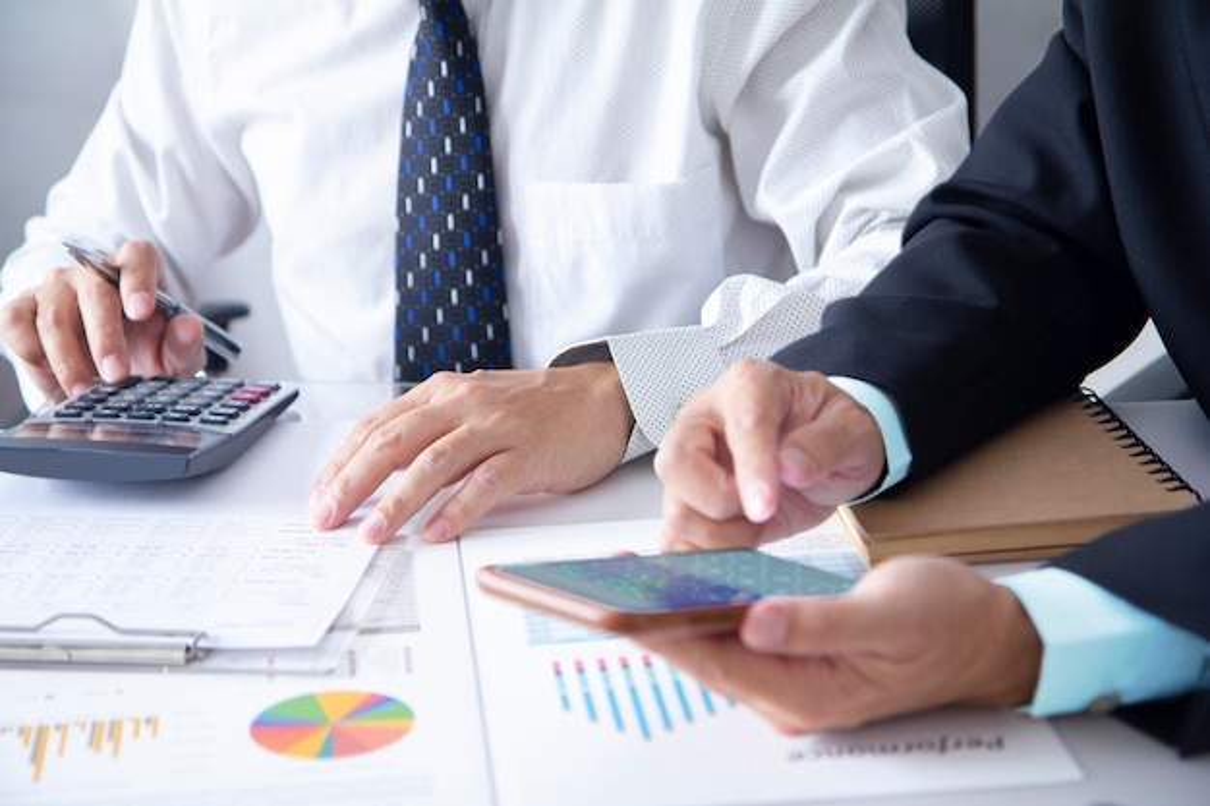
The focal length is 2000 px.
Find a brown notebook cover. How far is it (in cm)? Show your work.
Position in the image: (1025, 491)
Endpoints: (851, 534), (1160, 460)
Size in pixels = sqrt((1160 - 851)^2 + (534 - 460)^2) = 318 px
Actual size: about 13.6 cm
Distance = focal length * actual size / size in pixels = 2000 * 13.6 / 318 = 85.5 cm
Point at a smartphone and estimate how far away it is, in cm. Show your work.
Position in the image: (660, 588)
Endpoints: (486, 588), (853, 584)
Size in pixels = sqrt((853 - 486)^2 + (588 - 584)^2) = 367 px
Actual size: about 12.8 cm
Distance = focal length * actual size / size in pixels = 2000 * 12.8 / 367 = 69.8 cm
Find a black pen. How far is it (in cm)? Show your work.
Position in the image: (163, 302)
Endpoints: (64, 242), (240, 350)
Size in pixels = sqrt((240 - 64)^2 + (350 - 242)^2) = 206 px
Actual size: about 11.9 cm
Distance = focal length * actual size / size in pixels = 2000 * 11.9 / 206 = 115.5 cm
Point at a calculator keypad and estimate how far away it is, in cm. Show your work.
Position in the image: (167, 403)
Endpoints: (39, 416), (279, 391)
Size in pixels = sqrt((279 - 39)^2 + (416 - 391)^2) = 241 px
Actual size: about 12.1 cm
Distance = focal length * actual size / size in pixels = 2000 * 12.1 / 241 = 100.4 cm
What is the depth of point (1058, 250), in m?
0.954
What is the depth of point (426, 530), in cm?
87.6
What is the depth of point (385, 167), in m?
1.205
